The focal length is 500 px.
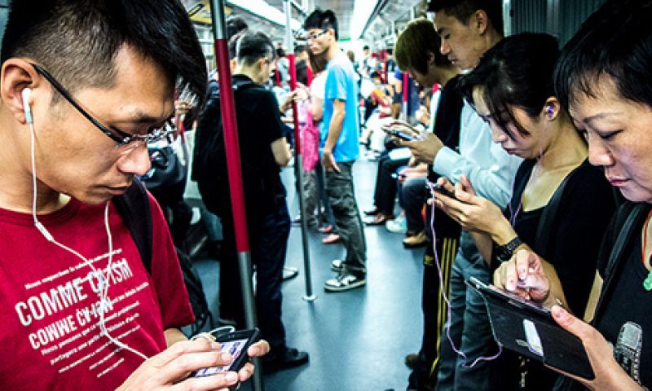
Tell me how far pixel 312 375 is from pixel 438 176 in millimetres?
1410

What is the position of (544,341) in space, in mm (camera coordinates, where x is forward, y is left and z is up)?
(1108, -490, -327)

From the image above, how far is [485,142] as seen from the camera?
212 cm

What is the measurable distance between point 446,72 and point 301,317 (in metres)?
2.02

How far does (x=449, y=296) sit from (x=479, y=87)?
111 cm

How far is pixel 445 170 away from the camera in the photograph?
7.06ft

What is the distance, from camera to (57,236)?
99 cm

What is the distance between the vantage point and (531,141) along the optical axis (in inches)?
61.6

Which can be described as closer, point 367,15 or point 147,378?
point 147,378

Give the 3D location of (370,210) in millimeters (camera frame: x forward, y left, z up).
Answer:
(6094, -546, -185)

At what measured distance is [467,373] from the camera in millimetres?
2066

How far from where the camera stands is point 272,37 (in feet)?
40.7

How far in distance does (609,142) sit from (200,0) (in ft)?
10.1

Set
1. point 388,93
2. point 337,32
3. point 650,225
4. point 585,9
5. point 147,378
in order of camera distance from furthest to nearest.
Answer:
point 388,93 > point 337,32 > point 585,9 > point 650,225 > point 147,378

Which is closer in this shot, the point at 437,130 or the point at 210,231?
the point at 437,130

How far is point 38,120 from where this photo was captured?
876 mm

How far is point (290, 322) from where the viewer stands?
11.7ft

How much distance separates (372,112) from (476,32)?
8013 millimetres

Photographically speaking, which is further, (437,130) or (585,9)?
(437,130)

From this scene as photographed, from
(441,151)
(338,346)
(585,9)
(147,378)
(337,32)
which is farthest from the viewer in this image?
(337,32)

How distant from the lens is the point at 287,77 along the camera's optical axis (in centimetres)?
937

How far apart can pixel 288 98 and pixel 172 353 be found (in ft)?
9.13

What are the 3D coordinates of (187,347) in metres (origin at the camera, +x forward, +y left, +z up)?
(0.90, 0.25, -0.28)
